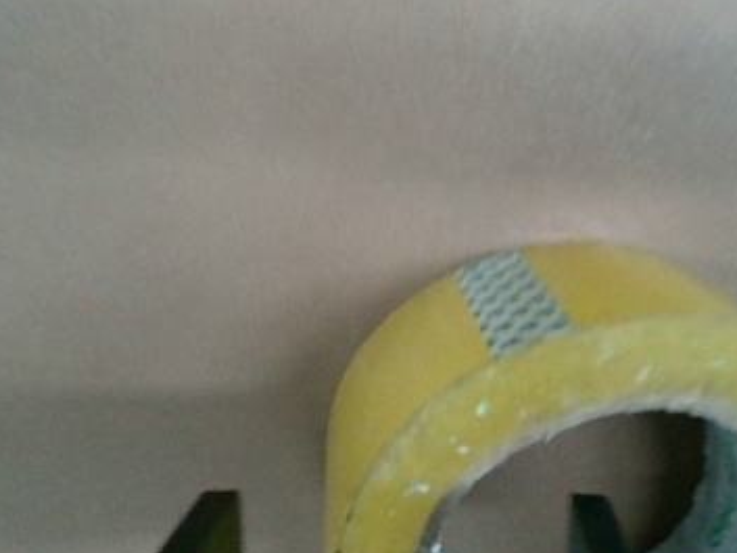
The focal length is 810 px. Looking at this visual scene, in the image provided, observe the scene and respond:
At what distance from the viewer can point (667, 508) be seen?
0.18m

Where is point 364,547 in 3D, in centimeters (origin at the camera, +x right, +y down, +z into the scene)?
(0.0, 4.3, 12.9)

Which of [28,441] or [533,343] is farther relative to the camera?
[28,441]

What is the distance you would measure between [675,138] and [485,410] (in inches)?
3.05

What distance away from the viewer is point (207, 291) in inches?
6.61

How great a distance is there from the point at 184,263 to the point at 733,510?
12.5 cm

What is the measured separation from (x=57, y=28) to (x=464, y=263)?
8.9 cm

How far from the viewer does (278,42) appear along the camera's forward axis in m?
0.15

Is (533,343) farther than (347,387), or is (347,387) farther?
(347,387)

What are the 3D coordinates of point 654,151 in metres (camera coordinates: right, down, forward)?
(0.059, -0.026, 0.162)

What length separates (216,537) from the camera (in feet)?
0.48

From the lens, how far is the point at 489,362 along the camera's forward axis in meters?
0.12

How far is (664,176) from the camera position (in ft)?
0.54

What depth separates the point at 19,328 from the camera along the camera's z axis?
0.17 meters

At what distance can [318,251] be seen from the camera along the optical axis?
0.17 metres

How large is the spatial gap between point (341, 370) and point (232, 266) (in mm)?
32

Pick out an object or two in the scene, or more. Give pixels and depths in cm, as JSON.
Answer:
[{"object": "tape", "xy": [614, 349], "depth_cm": 12.1}]
